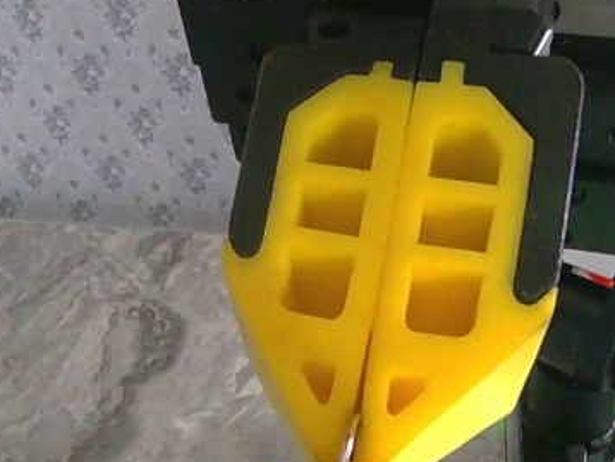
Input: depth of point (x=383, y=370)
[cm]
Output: 9.5 cm
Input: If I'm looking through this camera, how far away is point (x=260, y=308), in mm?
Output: 101 mm
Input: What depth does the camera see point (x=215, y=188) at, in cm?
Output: 84.7 cm
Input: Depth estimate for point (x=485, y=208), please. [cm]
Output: 10.0 cm
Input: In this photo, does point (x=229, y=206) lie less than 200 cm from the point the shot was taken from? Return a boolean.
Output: True
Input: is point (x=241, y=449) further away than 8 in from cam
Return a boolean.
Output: True
